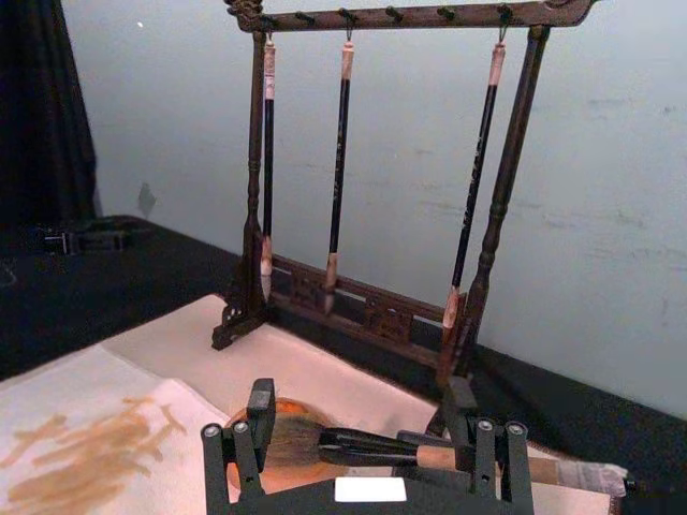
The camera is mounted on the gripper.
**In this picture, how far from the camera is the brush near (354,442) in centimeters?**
approximately 28.8 centimetres

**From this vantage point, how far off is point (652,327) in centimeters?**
approximately 41.6 centimetres

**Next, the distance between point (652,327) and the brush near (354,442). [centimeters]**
approximately 33.1 centimetres

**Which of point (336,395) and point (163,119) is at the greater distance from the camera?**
point (163,119)

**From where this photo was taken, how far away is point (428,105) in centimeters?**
approximately 48.3 centimetres

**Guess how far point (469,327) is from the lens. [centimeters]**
approximately 35.1 centimetres

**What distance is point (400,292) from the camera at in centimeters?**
approximately 57.7 centimetres

